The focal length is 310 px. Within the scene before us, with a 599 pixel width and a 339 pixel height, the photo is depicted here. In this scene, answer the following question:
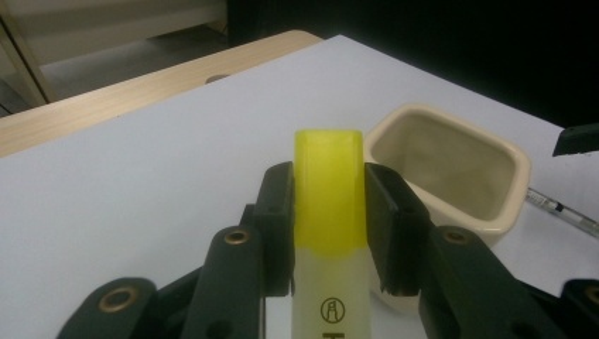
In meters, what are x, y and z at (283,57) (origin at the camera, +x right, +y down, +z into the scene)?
(-0.025, -0.170, 0.461)

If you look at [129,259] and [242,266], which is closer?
[242,266]

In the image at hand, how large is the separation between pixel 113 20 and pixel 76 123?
115.6cm

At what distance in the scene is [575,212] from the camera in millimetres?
283

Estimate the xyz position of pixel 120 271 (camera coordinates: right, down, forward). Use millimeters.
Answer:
(-124, 71, 210)

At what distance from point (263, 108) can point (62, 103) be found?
242 millimetres

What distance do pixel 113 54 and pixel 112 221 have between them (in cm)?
179.6

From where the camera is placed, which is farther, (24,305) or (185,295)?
(24,305)

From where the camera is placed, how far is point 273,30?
1.395m

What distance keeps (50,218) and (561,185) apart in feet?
1.570

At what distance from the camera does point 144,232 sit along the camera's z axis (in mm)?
233

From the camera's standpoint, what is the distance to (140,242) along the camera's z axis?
22.7 centimetres

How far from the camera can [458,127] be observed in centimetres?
18.9

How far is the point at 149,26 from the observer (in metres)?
1.346

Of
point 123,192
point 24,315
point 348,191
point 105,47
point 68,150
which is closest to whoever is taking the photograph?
point 348,191

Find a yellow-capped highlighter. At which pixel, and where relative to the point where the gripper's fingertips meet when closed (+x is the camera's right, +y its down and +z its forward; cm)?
[329,212], offset (-0.1, 0.5, -2.7)

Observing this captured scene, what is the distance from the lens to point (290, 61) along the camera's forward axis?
454 mm

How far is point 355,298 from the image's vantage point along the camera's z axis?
0.270 feet
